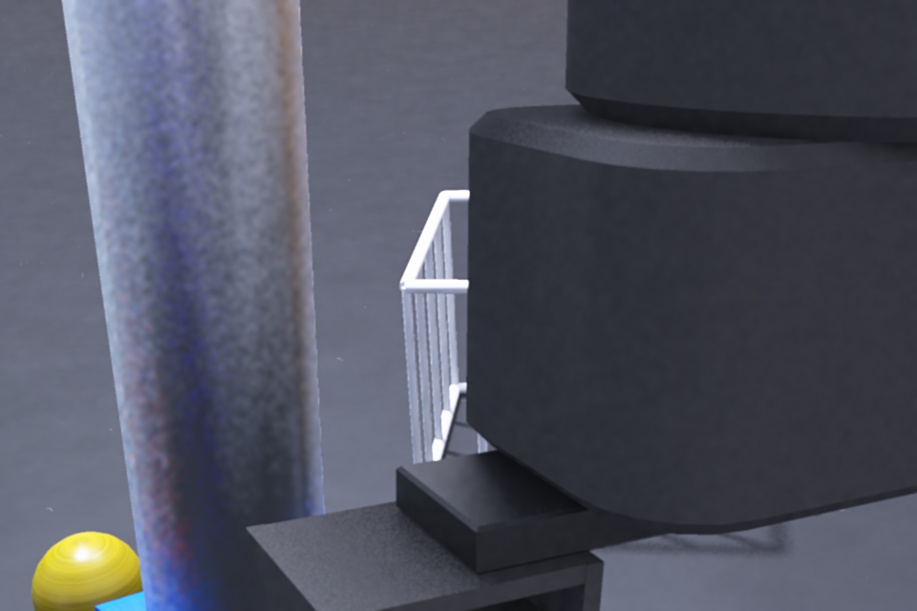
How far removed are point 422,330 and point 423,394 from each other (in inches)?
1.96

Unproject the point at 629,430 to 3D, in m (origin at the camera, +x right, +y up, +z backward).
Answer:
(0.019, -0.014, -0.144)

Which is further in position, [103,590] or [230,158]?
[103,590]

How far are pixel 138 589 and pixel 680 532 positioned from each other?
0.694 m

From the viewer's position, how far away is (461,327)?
1222 mm

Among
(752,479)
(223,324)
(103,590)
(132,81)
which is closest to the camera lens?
(752,479)

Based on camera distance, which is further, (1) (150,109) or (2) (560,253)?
(1) (150,109)

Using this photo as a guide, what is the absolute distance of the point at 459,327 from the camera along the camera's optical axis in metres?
1.222

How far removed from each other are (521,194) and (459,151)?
163.4 cm

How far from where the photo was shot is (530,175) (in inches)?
6.05

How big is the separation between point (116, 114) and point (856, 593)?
0.614 meters

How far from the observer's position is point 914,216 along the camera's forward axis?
146 millimetres

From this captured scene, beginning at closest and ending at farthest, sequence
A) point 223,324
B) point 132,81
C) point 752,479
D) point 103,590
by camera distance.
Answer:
point 752,479 → point 132,81 → point 223,324 → point 103,590

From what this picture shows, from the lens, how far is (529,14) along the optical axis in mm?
2705

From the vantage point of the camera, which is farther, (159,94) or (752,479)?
(159,94)

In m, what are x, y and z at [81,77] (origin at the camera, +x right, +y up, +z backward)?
(-0.103, 0.062, -0.359)

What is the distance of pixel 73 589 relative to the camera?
765mm

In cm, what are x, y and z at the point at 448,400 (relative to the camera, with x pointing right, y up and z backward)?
(-0.8, -7.5, -104.0)

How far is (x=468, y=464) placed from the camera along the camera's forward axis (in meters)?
0.168

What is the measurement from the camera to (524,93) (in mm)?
2072

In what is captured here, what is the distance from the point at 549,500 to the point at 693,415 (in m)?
0.024

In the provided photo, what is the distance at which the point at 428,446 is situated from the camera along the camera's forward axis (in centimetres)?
94.9
